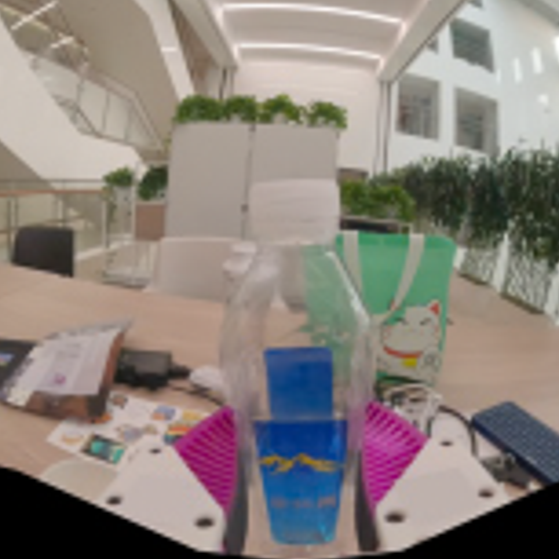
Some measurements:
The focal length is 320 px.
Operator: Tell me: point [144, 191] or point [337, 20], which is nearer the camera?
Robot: That would be point [144, 191].
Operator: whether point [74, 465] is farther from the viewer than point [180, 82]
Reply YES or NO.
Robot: NO
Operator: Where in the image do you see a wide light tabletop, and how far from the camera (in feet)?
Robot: [111, 297], 3 feet
